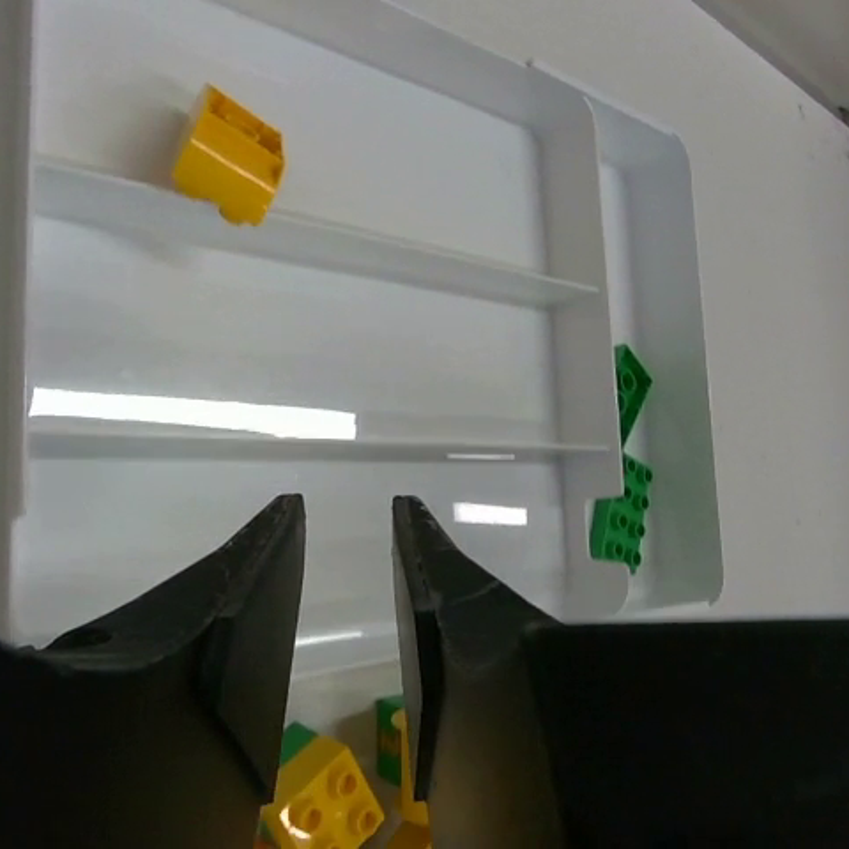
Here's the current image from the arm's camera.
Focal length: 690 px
From the viewpoint of someone looking back toward the camera, is the small yellow lego @ column 229, row 167 on their right or left?
=> Right.
To separate the green brick @ column 386, row 706 from the small yellow lego @ column 229, row 167 by inserting the gripper between them, on which side of the small yellow lego @ column 229, row 167 does it enter in the image, left or right?
=> Right.
